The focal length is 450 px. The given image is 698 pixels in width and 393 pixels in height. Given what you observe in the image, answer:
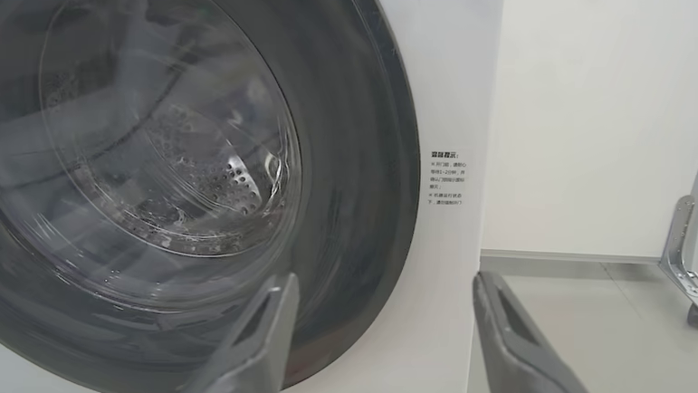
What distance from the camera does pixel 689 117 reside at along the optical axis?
90.7 cm

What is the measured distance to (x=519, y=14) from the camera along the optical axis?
89.9 cm

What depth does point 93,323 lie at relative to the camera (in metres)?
0.458

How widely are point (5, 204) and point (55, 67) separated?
14.2cm

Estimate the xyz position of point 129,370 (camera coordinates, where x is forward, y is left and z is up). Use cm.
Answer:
(45.5, 22.6, -17.8)

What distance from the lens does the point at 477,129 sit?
0.378 meters

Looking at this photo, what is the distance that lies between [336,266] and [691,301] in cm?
104.7

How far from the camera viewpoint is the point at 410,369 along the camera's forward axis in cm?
47.1

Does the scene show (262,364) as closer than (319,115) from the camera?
Yes

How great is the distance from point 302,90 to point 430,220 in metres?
0.155

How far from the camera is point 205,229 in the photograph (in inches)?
18.80

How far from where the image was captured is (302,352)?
1.417 ft

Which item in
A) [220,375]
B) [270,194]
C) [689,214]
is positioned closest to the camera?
[220,375]

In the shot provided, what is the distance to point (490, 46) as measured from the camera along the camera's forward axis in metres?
0.359

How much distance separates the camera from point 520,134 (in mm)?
975

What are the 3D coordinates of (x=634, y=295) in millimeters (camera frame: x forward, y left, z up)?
(1023, -718, -242)

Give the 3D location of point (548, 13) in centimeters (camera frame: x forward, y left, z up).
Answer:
(88.9, -38.6, 35.4)

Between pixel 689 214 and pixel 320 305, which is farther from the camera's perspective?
pixel 689 214

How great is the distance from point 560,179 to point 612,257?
0.865 ft

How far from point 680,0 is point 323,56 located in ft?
2.797

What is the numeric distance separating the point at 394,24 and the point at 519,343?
318 millimetres

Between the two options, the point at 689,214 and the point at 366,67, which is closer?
the point at 366,67

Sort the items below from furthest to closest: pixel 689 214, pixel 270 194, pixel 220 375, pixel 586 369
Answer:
pixel 689 214 > pixel 586 369 > pixel 270 194 > pixel 220 375
